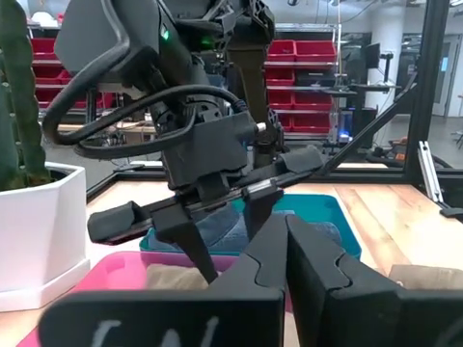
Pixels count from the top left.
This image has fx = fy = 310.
Which way, and how far, should the hand shift sideways to be centered on the blue tray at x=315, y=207? In centimeters, please. A rough figure will do.
right 8
Which way, and how far, should the hand shift sideways to be centered on the white pot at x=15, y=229? In centimeters, please. A rough figure will do.
left 27
gripper pushed 20 centimeters where it points... still short of the blue tray? True or false?
True.
By how much should the gripper move forward to bring its tips level with the white pot? In centimeters, please. A rough figure will do. Leave out the unit.
19
